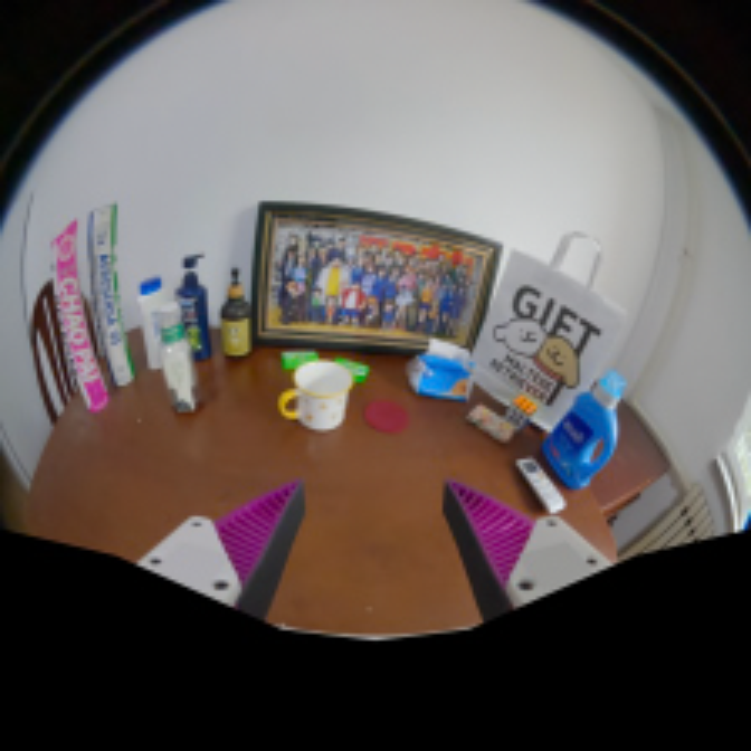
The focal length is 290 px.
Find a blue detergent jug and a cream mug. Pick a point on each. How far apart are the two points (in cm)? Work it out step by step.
Blue detergent jug: pixel (591, 420), depth ≈ 42.8 cm
Cream mug: pixel (316, 407), depth ≈ 45.8 cm
Offset across the image ≈ 49.4 cm
Depth offset = 45.8 − 42.8 = 3.0 cm
Straight-line distance = √(offset across the image² + depth offset²) = √(49.4² + 3.0²) = 49.5 cm
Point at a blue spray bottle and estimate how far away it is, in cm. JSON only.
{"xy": [192, 300], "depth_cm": 49.0}
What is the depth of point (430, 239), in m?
0.644
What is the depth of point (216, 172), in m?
0.481
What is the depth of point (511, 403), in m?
0.597
